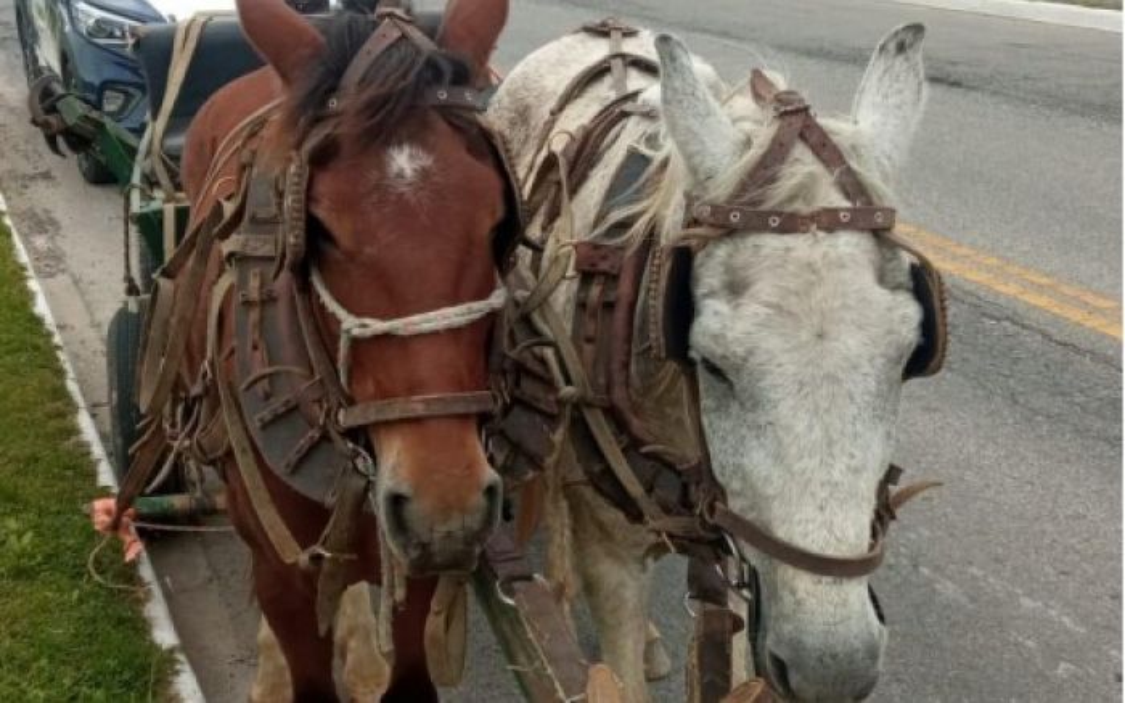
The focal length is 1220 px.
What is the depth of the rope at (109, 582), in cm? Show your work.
Endpoints: (103, 537), (138, 592)
Real size ≈ 21.9 cm
Apparent size = √((138 - 103)² + (592 - 537)²) = 65 px
Depth = focal length · real size / apparent size = 1220 · 21.9 / 65 = 411.0 cm
